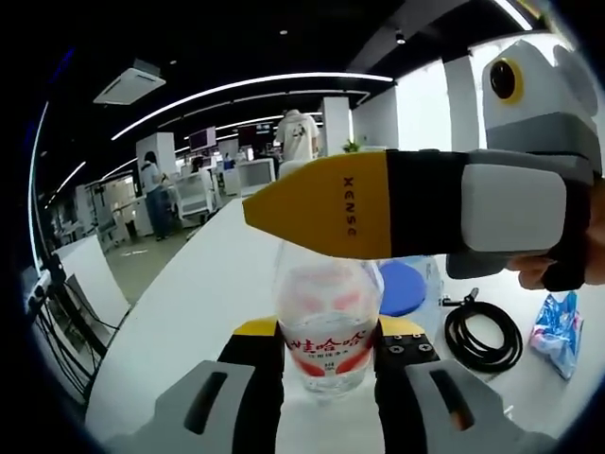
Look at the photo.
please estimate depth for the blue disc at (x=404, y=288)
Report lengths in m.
About 0.244 m.
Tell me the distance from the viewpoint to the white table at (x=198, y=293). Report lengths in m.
I'd say 0.273 m.
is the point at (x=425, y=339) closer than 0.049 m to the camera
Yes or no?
No.
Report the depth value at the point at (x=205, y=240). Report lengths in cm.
It's 47.3 cm away.
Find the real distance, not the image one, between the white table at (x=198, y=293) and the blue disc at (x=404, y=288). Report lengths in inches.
roughly 12.3 in
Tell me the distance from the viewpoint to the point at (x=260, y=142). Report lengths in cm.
I'd say 293.1 cm.
